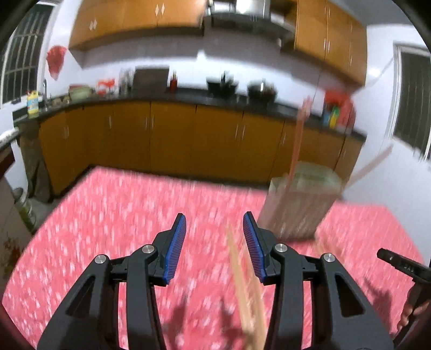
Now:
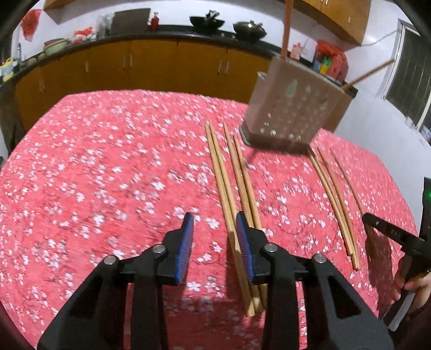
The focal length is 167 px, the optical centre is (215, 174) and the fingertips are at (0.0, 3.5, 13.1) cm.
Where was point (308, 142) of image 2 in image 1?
[314, 229]
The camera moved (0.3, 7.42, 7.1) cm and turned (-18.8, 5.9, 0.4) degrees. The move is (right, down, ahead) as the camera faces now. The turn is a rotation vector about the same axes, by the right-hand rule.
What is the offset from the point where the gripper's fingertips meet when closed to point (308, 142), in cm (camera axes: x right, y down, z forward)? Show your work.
In image 1: (314, 229)
Lens distortion: too large to triangulate
Depth by eye ≈ 26.2 cm
Right of the camera ≈ 16.7 cm
Down from the camera ≈ -5.8 cm
Offset = (right, down, depth) - fingertips = (16.7, -5.8, 26.2) - (0.0, 3.5, 13.1) = (16.7, -9.3, 13.1) cm
Would closing now pinch that exact spot? no
